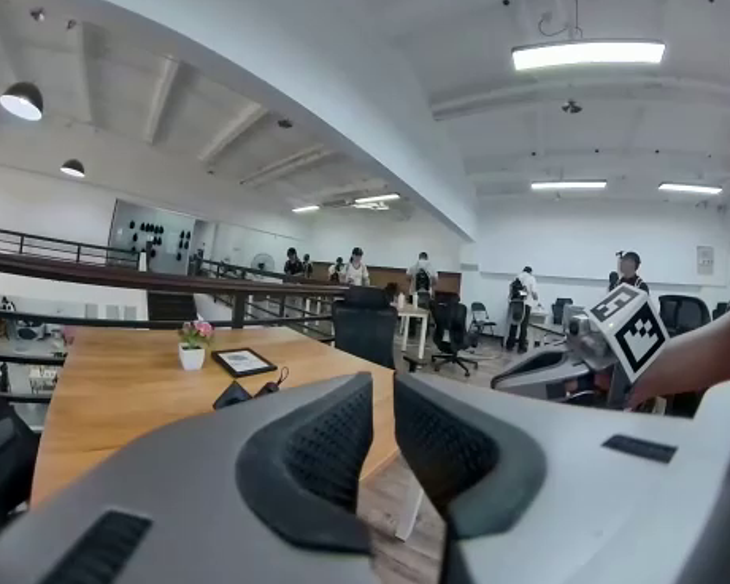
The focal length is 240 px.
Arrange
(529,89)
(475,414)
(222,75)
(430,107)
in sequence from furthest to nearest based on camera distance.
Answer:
(430,107) → (529,89) → (222,75) → (475,414)

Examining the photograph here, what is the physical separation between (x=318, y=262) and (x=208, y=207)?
3.050 m

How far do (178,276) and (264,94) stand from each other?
1.170 meters

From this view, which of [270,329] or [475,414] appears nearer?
[475,414]

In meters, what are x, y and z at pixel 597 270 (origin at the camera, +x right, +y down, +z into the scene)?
(4.361, -0.246, 3.352)

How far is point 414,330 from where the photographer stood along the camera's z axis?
162.49 inches

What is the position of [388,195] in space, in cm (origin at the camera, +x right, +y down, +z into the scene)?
(46.4, -197.1, 461.4)

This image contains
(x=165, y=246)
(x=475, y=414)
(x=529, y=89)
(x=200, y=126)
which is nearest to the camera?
(x=475, y=414)

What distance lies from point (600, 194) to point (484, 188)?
239.5 cm

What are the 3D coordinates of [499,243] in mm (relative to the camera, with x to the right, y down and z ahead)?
(2714, -927, 4327)

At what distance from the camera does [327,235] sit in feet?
17.938

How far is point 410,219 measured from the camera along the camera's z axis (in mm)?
5232

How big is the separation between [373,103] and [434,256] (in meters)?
3.715

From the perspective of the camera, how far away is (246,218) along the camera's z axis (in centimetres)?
520.7

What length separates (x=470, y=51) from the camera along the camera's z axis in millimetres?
1570

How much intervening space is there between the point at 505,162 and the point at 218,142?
5554mm

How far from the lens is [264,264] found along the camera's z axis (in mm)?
4959

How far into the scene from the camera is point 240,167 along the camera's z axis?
485.4 cm

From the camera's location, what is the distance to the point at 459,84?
2088 mm

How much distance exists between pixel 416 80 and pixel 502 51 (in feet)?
3.517

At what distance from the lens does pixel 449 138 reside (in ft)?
10.107

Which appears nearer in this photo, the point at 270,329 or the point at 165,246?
the point at 270,329
